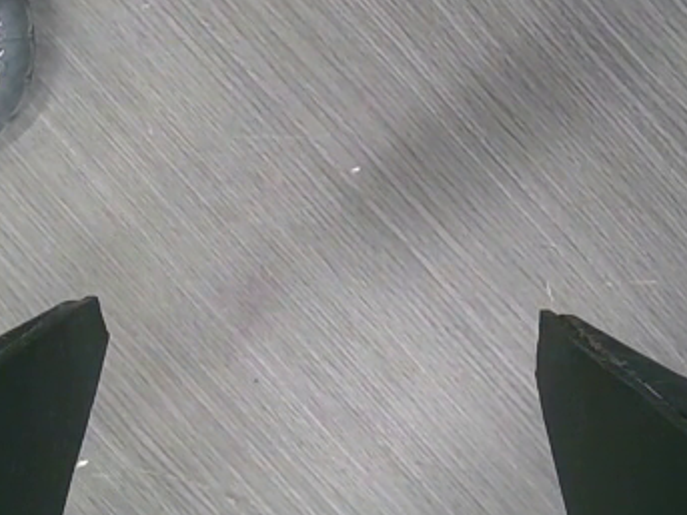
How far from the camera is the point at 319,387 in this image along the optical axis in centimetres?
35.4

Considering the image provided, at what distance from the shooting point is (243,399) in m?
0.360

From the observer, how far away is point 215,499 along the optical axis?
37.1 cm

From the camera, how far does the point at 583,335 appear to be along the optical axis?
5.05 inches

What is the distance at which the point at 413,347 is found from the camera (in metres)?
0.345

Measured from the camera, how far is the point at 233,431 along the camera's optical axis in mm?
363

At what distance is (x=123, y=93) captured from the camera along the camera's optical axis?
339 millimetres

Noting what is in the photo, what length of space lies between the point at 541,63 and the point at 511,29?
1.8cm

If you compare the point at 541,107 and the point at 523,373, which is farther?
the point at 523,373

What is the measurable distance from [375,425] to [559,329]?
0.226 m

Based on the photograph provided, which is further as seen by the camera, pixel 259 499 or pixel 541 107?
pixel 259 499

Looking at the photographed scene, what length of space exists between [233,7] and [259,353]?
15.1cm

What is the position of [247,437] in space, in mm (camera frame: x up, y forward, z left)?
(-83, 363, 44)

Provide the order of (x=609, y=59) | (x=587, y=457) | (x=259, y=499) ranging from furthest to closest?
1. (x=259, y=499)
2. (x=609, y=59)
3. (x=587, y=457)

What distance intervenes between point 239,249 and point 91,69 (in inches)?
4.03

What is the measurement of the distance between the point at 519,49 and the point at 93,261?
0.208 meters

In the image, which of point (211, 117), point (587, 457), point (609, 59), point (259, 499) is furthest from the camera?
point (259, 499)

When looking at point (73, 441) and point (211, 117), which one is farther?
point (211, 117)

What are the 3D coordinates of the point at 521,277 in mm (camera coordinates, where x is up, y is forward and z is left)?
(-8, 333, -75)

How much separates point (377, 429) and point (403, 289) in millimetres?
66

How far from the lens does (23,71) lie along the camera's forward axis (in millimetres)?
331

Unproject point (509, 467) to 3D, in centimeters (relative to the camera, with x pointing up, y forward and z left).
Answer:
(-9.3, 35.0, -7.3)

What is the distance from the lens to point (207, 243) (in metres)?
0.348
